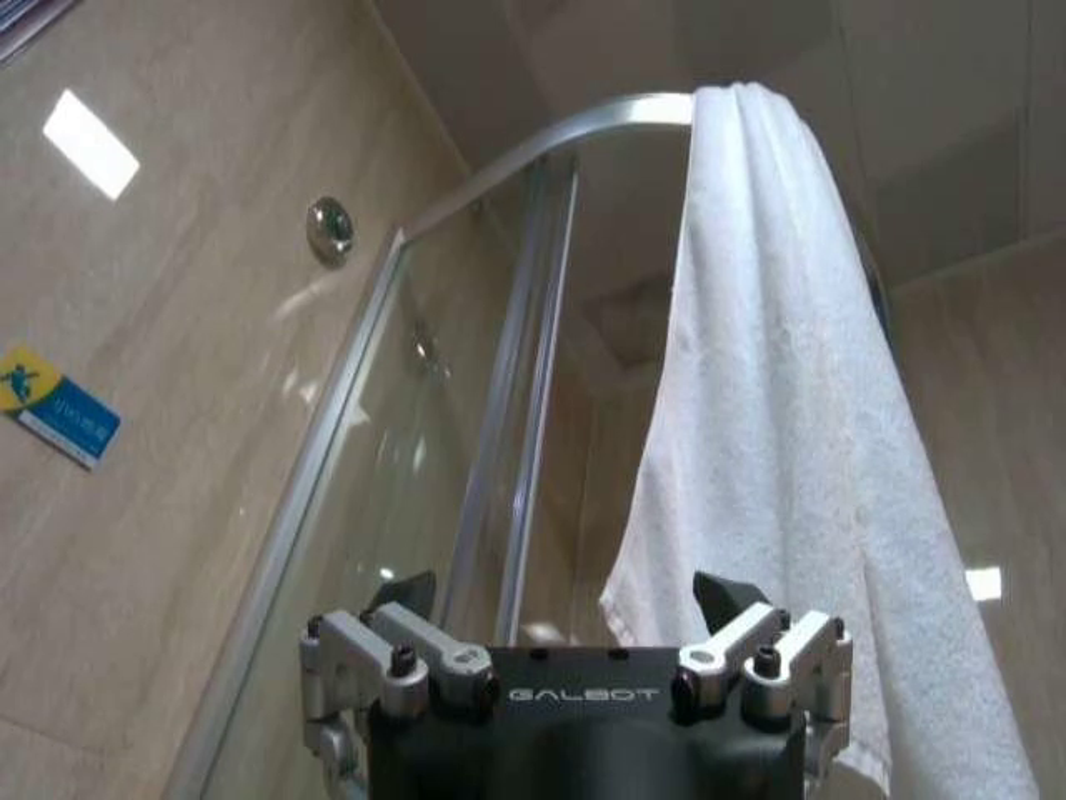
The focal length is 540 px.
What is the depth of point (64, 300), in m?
0.694
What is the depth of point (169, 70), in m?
0.855
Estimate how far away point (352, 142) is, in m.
1.149
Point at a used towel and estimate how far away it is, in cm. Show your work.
Position in the image: (787, 475)
Edge pixels: (628, 523), (915, 427)
Span in the image = √((915 - 628)² + (523 - 427)²) = 303 px
Actual span ≈ 26.2 cm
Depth = focal length × actual span / span in the image = 540 × 26.2 / 303 = 46.7 cm
